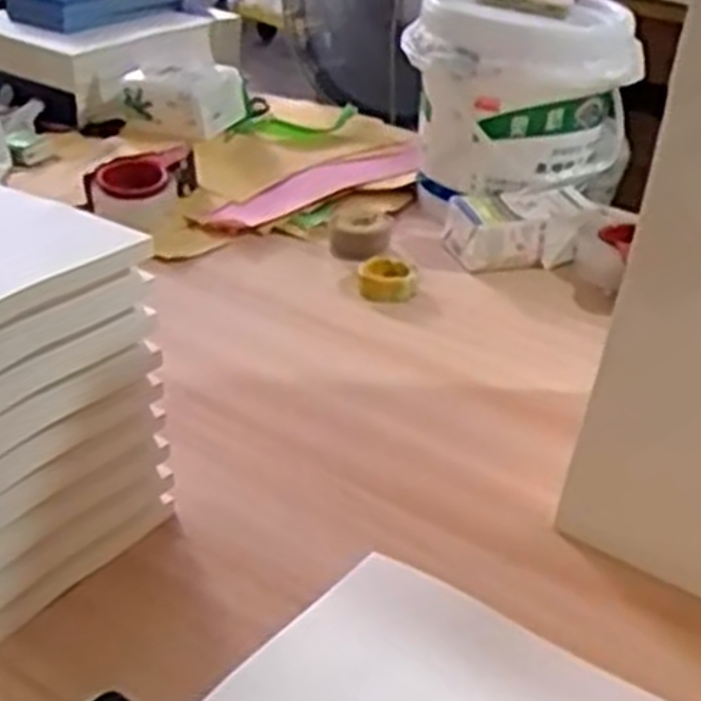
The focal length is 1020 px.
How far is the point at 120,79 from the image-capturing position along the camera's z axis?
1392 millimetres

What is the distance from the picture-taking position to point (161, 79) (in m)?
1.394

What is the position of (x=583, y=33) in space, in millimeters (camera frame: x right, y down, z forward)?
(261, -354, 1164)

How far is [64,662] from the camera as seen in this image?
63.3 centimetres

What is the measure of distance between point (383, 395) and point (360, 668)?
454mm

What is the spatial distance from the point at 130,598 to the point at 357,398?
1.031 ft

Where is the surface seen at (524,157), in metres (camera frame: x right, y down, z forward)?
(0.199, -0.220, 1.181)

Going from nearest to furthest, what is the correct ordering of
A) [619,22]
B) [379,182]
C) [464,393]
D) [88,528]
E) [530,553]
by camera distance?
1. [88,528]
2. [530,553]
3. [464,393]
4. [619,22]
5. [379,182]

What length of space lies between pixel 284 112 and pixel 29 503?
36.79 inches

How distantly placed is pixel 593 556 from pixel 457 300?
0.395 metres

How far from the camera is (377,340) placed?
101.2 cm

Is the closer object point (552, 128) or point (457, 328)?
point (457, 328)

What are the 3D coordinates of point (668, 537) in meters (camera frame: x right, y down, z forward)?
(0.232, 0.137, 0.741)

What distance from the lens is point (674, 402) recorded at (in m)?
0.707

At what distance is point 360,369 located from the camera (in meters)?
0.968

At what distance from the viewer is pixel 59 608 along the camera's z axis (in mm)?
667

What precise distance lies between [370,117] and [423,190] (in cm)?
29.6

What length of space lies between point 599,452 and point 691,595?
0.405ft

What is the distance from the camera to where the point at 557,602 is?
744 millimetres

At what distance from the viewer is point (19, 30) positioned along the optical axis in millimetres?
1479

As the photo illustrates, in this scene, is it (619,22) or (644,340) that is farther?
(619,22)

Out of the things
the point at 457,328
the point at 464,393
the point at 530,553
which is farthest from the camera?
the point at 457,328
